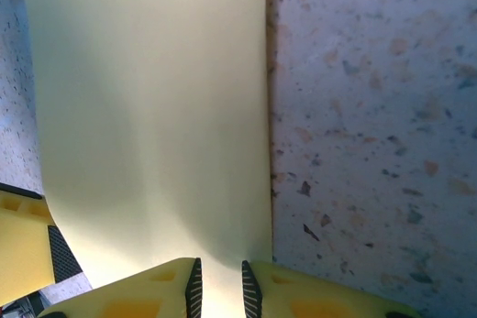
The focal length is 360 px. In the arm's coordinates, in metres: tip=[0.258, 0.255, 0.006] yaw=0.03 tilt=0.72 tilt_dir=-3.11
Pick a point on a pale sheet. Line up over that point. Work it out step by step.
Pale sheet: at (146, 7)
Going straight down, the gripper lands at: (230, 270)
Offset right in the picture ≈ -0.024 m
Offset up in the picture ≈ 0.064 m
Picture right, in the arm's axes = (cos(yaw), sin(yaw)) = (cos(0.03), sin(0.03)) = (1.000, 0.030)
Picture up, in the arm's axes = (-sin(yaw), cos(yaw)) = (-0.030, 1.000)
Move = offset right × picture right + offset up × picture up = -0.024 × (1.000, 0.030) + 0.064 × (-0.030, 1.000) = (-0.026, 0.063) m
Goal = tip + move = (0.258, 0.255) + (-0.026, 0.063) = (0.232, 0.318) m
Length of the move = √((-0.026)² + 0.063²) = 0.068 m
Lined up already (within 0.02 m)? 0.068 ≥ 0.02, so no
